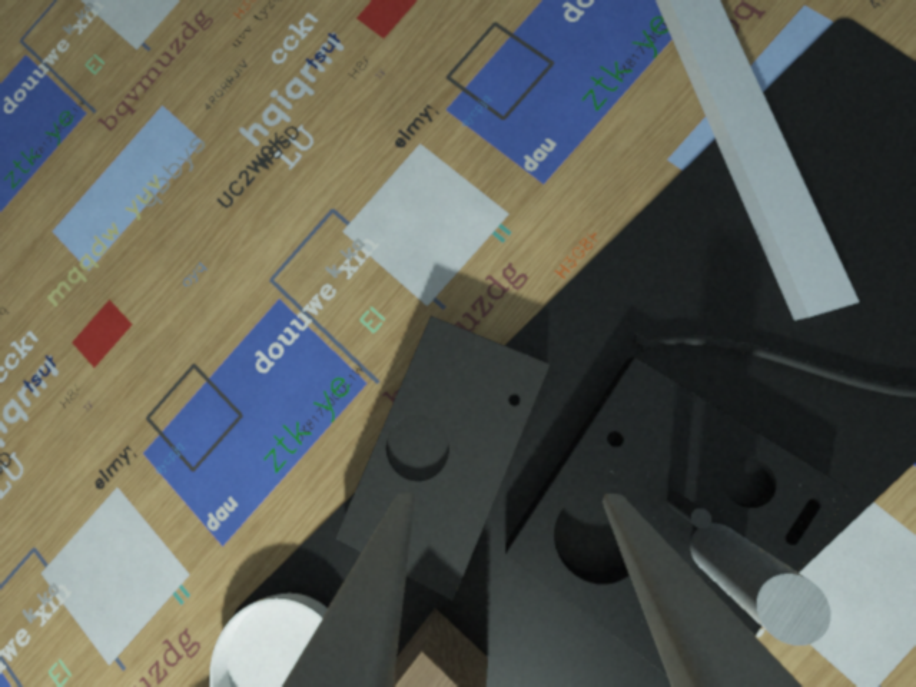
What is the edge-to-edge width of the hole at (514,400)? Approximately 0.7 cm.
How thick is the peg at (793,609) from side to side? Approximately 2.6 cm.
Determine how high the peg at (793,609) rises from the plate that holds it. Approximately 5.6 cm.
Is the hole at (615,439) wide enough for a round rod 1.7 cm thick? No.
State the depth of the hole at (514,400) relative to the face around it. Approximately 0.7 cm.
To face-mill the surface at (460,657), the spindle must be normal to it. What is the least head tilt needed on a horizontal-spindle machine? Approximately 0 deg.
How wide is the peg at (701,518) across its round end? Approximately 0.9 cm.
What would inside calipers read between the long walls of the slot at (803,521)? Approximately 0.7 cm.
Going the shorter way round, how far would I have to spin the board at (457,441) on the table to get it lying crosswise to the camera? Approximately 67 deg.
